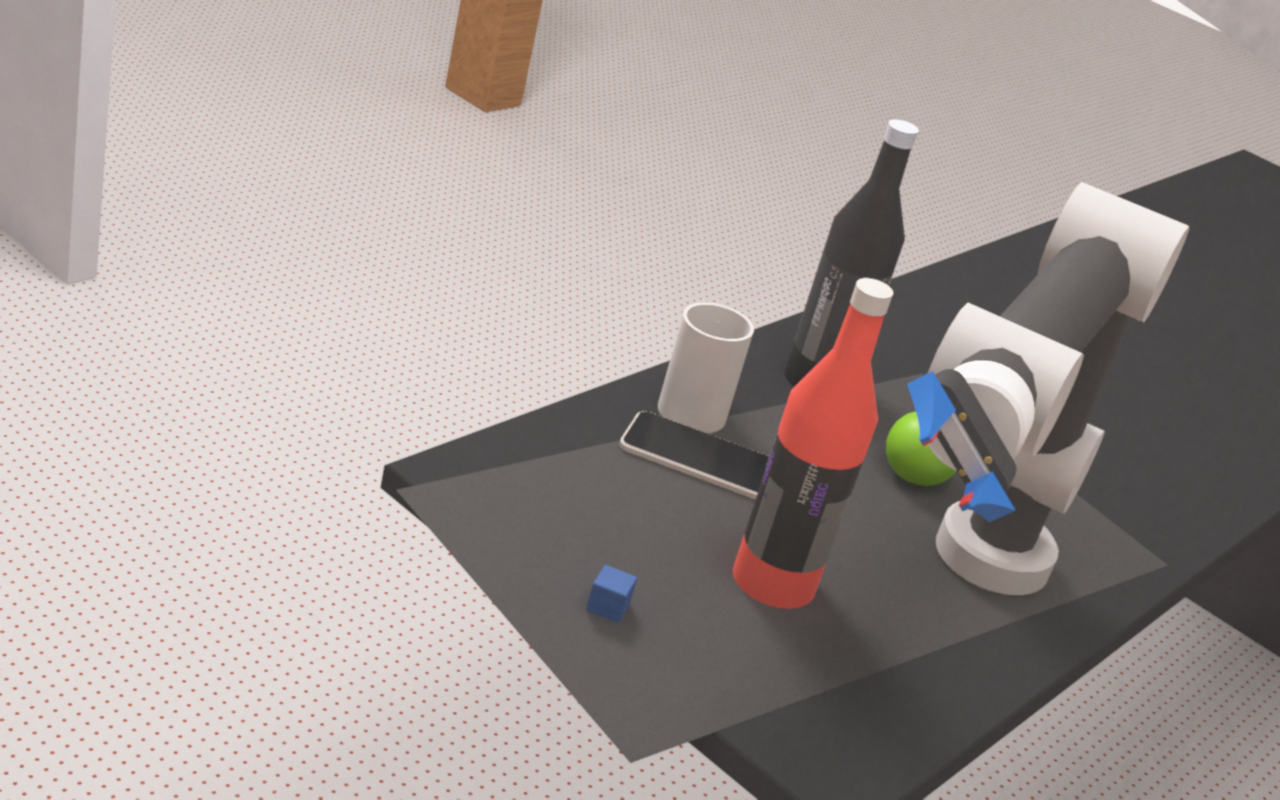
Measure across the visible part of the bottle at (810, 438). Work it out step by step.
Real span ≈ 7.4 cm
Opposite edges: (779, 428), (864, 456)
Span in pixels = √((864 - 779)² + (456 - 428)²) = 89 px
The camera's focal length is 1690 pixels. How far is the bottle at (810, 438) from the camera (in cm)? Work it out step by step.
Depth = focal length × real span / span in pixels = 1690 × 7.4 / 89 = 140.5 cm
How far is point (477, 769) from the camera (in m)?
2.079
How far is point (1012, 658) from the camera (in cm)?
148.5
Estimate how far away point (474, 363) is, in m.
2.872
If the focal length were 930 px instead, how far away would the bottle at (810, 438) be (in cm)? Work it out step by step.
Depth = focal length × real span / span in pixels = 930 × 7.4 / 89 = 77.3 cm
